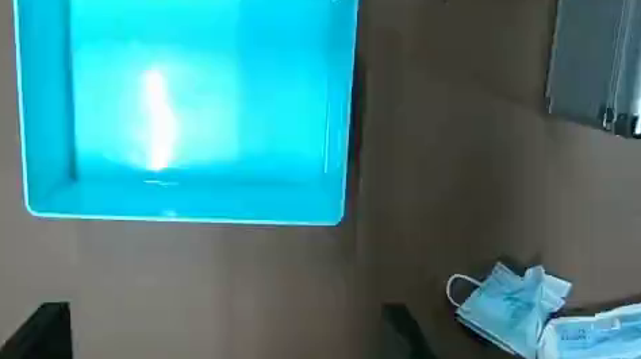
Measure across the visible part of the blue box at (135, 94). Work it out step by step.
Physical size ≈ 32.7 cm
Opposite edges: (17, 91), (352, 102)
Size in pixels = √((352 − 17)² + (102 − 91)²) = 335 px
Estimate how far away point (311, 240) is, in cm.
63.9
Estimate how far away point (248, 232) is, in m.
0.637
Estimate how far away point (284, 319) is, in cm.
65.9
